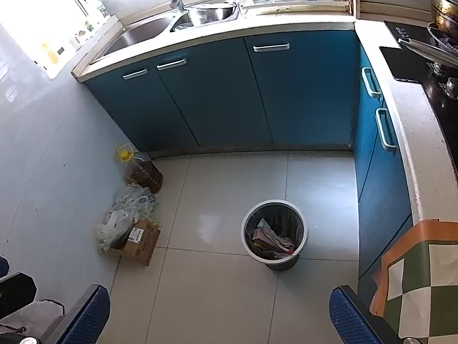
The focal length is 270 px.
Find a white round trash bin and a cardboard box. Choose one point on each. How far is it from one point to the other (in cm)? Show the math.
White round trash bin: pixel (284, 217), depth: about 104.8 cm
Cardboard box: pixel (143, 236), depth: about 130.0 cm
Gap across the image: about 65.2 cm
Depth gap = 130.0 - 104.8 = 25.2 cm
Distance = sqrt(gap across the image^2 + depth gap^2) = sqrt(65.2^2 + 25.2^2) = 69.9 cm
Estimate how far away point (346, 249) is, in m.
1.080
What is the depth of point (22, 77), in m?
0.762
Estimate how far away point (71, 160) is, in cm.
108.6
